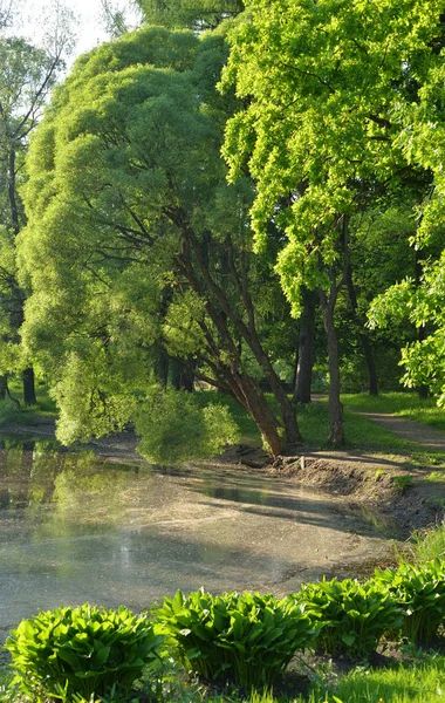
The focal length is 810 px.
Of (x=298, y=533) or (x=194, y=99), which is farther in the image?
(x=194, y=99)

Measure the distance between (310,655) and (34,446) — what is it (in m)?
25.6

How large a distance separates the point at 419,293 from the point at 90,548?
7.09m

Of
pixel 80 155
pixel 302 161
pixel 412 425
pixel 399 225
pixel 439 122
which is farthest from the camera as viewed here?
pixel 399 225

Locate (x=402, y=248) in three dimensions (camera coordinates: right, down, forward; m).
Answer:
(8.00, -4.56, 35.91)

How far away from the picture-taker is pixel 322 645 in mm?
6961

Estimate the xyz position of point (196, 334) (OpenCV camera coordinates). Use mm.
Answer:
(-786, -507, 24078)

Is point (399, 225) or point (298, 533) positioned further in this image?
point (399, 225)

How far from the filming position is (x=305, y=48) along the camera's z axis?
14.0 meters

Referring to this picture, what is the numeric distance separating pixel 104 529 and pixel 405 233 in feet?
77.2

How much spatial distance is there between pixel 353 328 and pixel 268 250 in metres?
10.2

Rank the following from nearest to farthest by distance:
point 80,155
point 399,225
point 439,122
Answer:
point 439,122 → point 80,155 → point 399,225

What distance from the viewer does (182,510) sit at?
18250 millimetres

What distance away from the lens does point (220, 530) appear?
1600 centimetres

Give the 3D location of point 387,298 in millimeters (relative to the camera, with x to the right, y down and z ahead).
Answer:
(2575, -834, 12633)

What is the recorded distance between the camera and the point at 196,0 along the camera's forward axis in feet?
92.1

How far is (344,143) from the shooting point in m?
13.8

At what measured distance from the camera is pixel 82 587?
1127 cm

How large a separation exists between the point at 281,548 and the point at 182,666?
7995 mm

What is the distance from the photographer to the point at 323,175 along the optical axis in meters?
15.6

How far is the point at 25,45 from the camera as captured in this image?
41.0 m

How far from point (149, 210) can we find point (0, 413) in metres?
18.5

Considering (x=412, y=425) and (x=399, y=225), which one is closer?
(x=412, y=425)
